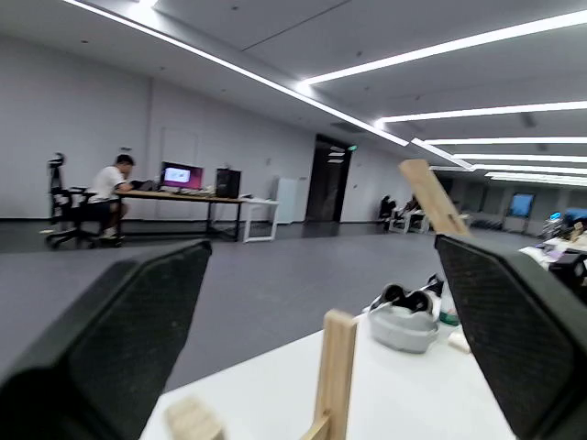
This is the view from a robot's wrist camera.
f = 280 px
Is the spot at pixel [549, 307] or the spot at pixel [463, 250] the nearer one? the spot at pixel [549, 307]
Estimate the camera's range to the spot at pixel [495, 377]. A rough figure will do. Don't use digits. seven centimetres
Of the two, the spot at pixel [398, 306] and the spot at pixel [485, 289], which is closest to the camera? the spot at pixel [485, 289]
the depth at the spot at pixel [487, 271]? A rough figure will do. Don't use digits. seven centimetres
how far away is the spot at pixel [151, 308] from the camera in this shot
A rough figure will do. Don't use digits. seven centimetres
